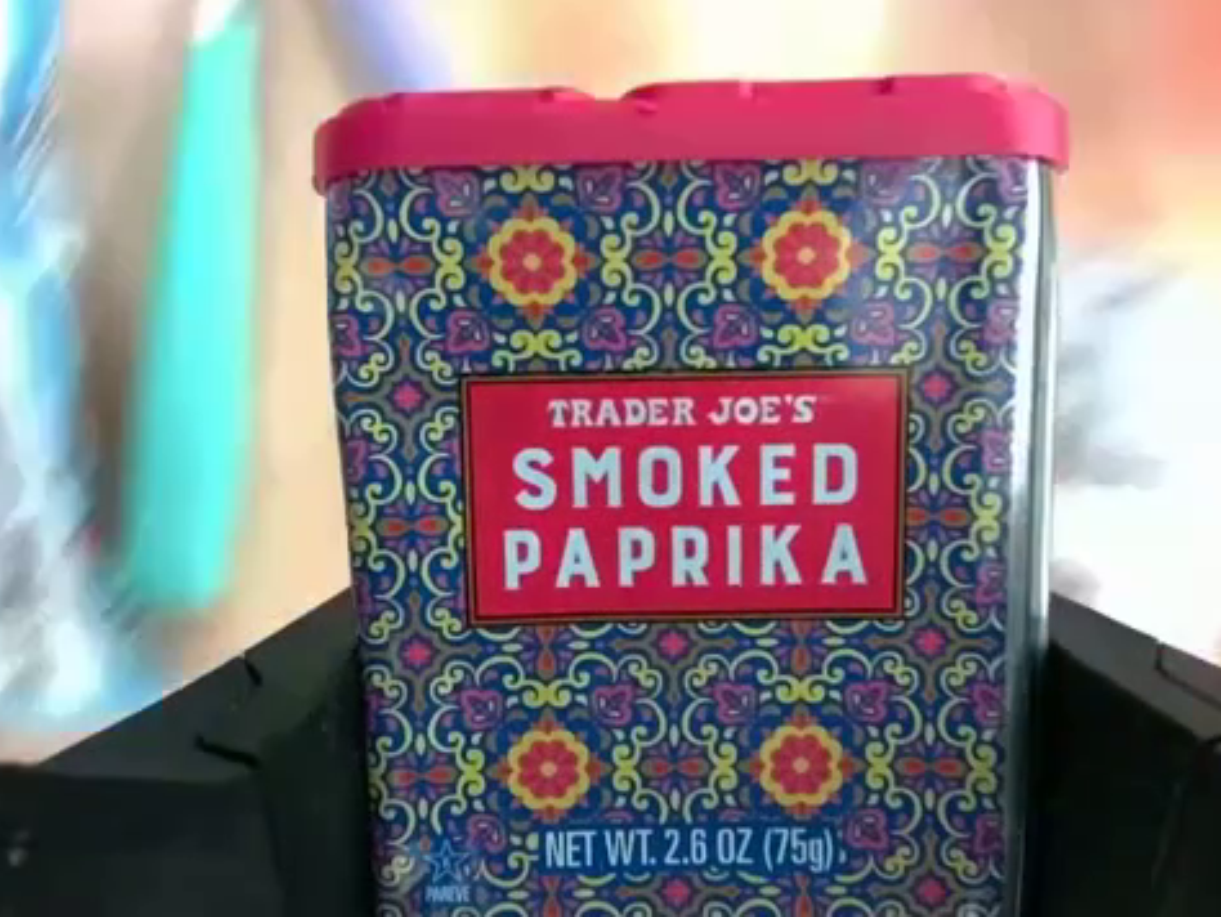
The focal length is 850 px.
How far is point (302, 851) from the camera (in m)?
0.064
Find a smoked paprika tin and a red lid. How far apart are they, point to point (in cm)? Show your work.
Smoked paprika tin: pixel (681, 508), depth ≈ 7.1 cm
Red lid: pixel (681, 119), depth ≈ 6.7 cm
Difference in the image plane ≈ 3.1 cm
Depth difference = 7.1 - 6.7 = 0.4 cm
Straight-line distance = sqrt(difference in the image plane^2 + depth difference^2) = sqrt(3.1^2 + 0.4^2) = 3.1 cm
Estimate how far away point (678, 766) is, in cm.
7.2
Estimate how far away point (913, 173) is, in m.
0.066
